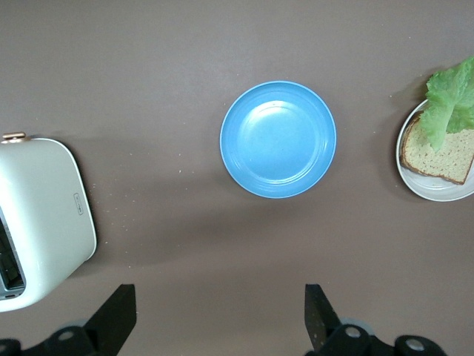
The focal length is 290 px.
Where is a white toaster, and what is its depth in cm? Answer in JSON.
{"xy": [48, 239], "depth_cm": 39.5}
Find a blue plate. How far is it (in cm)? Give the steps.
Pixel: (278, 129)
Edges: (278, 81), (278, 197)
Size in the image = 197 - 81 = 116 px
True size: about 19.8 cm
Depth = focal length * true size / size in the image = 290 * 19.8 / 116 = 49.5 cm
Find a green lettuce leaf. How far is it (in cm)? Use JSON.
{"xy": [449, 96], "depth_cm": 46.7}
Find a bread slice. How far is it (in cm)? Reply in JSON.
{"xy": [449, 163], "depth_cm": 50.8}
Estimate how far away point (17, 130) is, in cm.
49.2
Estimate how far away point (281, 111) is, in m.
0.49
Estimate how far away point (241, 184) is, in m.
0.50
